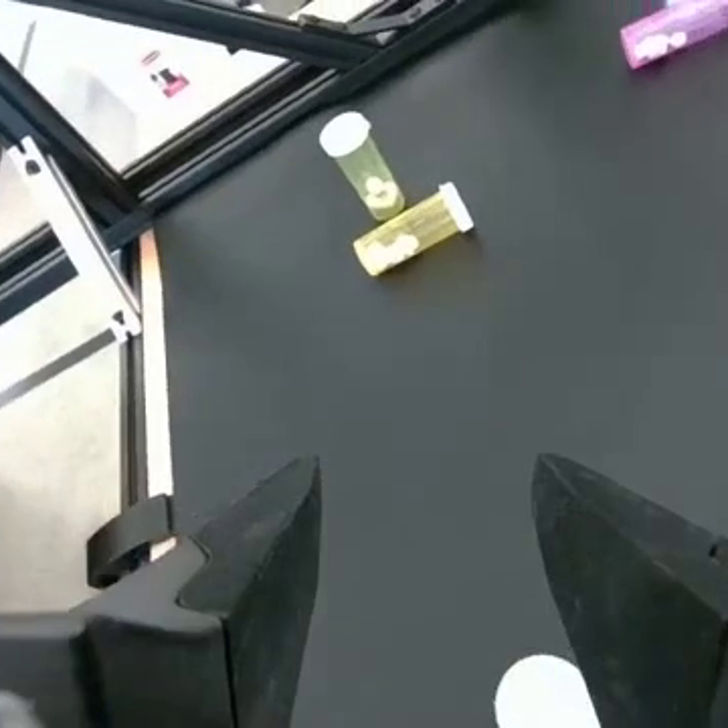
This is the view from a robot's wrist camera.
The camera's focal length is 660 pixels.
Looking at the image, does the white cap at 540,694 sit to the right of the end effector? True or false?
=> true
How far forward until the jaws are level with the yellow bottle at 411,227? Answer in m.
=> 0.263 m
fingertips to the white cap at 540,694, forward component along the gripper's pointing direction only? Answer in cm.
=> 3.5 cm
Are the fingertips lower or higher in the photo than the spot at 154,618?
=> higher
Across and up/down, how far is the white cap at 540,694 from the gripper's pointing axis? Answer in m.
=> 0.037 m right, 0.086 m down
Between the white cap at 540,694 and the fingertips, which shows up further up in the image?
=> the fingertips
